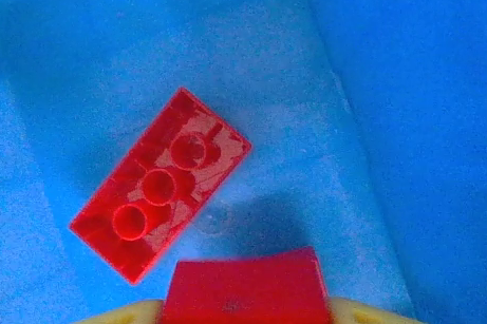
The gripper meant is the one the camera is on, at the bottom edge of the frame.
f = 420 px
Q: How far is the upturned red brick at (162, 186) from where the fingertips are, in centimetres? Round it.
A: 6 centimetres
